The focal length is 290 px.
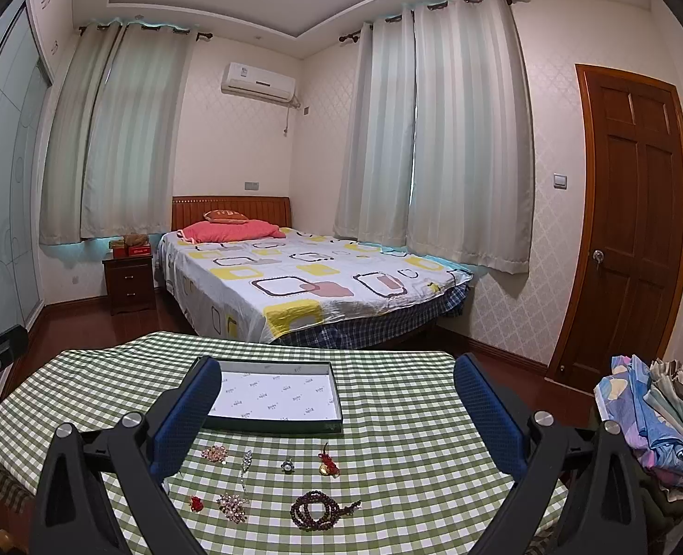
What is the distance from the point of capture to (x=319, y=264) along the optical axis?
1.583m

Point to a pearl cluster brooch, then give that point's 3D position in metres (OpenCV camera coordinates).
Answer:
(233, 506), at (-0.151, 0.322, 0.282)

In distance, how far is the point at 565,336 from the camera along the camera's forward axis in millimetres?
1326

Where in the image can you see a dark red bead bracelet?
[318, 510]

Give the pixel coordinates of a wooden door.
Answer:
(632, 227)

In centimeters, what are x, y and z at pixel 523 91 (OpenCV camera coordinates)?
(118.3, -120.4, 126.9)

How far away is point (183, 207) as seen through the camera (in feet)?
7.779

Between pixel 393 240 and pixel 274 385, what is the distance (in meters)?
1.716

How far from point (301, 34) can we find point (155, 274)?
2.953 meters

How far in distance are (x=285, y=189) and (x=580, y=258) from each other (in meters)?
2.999

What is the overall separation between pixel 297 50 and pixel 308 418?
144.76 inches

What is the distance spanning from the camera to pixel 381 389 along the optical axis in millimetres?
620

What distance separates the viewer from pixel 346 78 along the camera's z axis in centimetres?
242.1

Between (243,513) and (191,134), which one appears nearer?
(243,513)

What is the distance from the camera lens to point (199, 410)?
0.089 meters

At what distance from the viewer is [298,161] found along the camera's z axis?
307.7 cm

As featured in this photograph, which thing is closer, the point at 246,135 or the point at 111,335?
the point at 111,335

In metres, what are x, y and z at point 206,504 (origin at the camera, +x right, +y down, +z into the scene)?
(-0.190, 0.324, 0.275)

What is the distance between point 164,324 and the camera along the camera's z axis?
1.839m

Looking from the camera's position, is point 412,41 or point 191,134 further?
point 191,134
